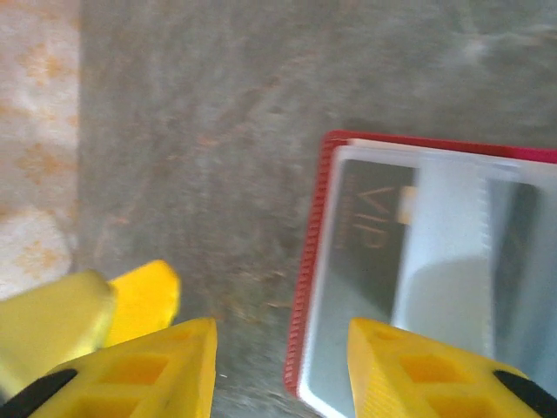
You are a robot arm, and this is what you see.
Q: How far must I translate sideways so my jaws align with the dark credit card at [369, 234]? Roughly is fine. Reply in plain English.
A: To be in line with the dark credit card at [369, 234], the fingertips should slide 0.03 meters to the right.
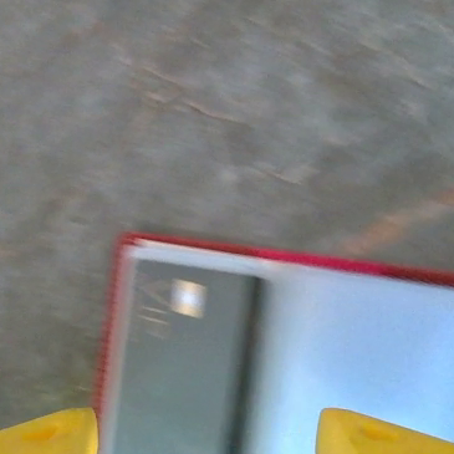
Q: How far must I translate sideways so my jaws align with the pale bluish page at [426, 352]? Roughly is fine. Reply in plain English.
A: To be in line with the pale bluish page at [426, 352], the fingertips should slide 0.05 meters to the right.
